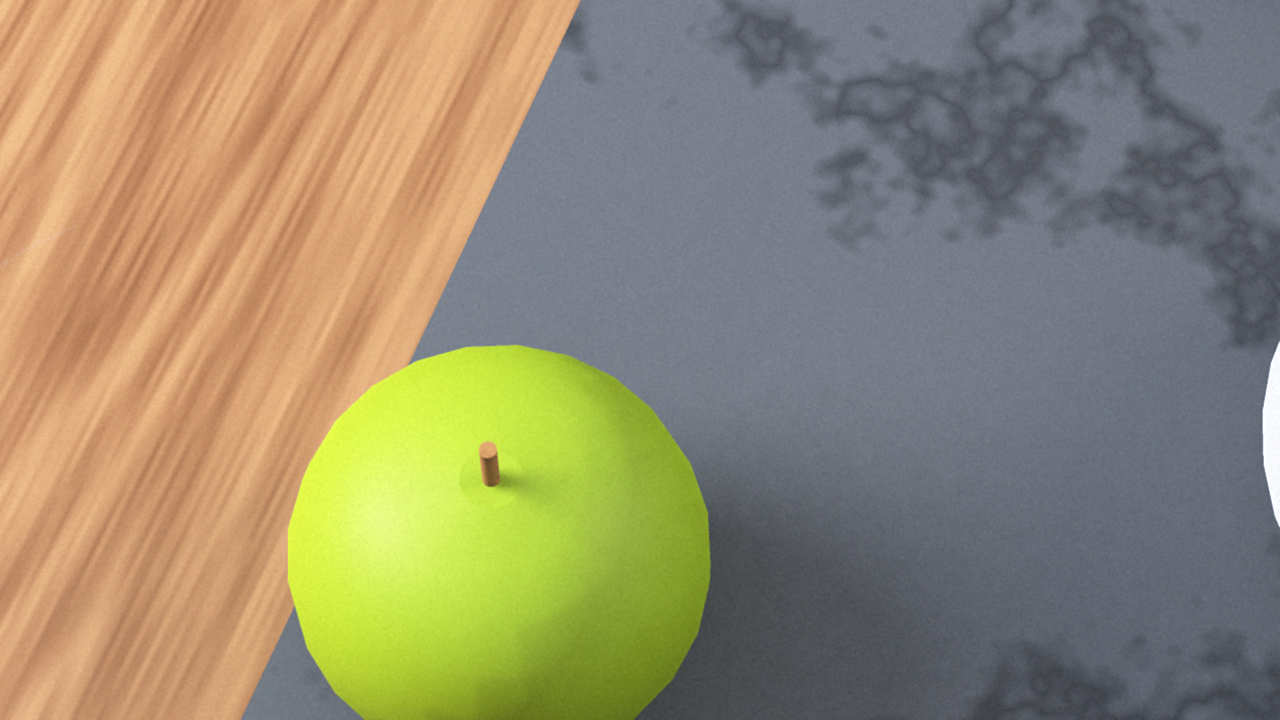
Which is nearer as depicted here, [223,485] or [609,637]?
[609,637]

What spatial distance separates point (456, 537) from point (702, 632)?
66 millimetres

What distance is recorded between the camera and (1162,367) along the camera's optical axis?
526mm

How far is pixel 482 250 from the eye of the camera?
53.5 centimetres

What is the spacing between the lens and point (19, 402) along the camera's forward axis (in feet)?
1.721

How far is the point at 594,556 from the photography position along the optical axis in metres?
0.455

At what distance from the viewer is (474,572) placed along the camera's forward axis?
452mm

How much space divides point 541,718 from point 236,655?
0.218 ft

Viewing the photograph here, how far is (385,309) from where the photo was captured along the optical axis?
0.531 m

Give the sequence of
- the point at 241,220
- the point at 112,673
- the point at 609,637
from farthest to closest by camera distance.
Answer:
the point at 241,220 > the point at 112,673 > the point at 609,637

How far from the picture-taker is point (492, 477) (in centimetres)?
45.2

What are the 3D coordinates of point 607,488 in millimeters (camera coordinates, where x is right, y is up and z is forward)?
(-5, -18, 459)

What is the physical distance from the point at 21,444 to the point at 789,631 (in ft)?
0.412

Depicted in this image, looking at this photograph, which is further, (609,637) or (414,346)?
(414,346)

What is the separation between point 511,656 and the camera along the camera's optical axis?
454 millimetres

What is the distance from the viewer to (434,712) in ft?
1.510

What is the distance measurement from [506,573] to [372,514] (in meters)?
0.021

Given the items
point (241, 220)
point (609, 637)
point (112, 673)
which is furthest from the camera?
point (241, 220)

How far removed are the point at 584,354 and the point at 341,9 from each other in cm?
7.7

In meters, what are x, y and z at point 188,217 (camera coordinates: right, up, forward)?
(-0.074, 0.023, 0.539)

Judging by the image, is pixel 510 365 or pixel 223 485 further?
pixel 223 485

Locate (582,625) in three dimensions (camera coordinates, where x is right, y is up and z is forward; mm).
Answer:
(-8, -37, 455)

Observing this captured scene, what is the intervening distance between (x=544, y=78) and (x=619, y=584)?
0.122 metres
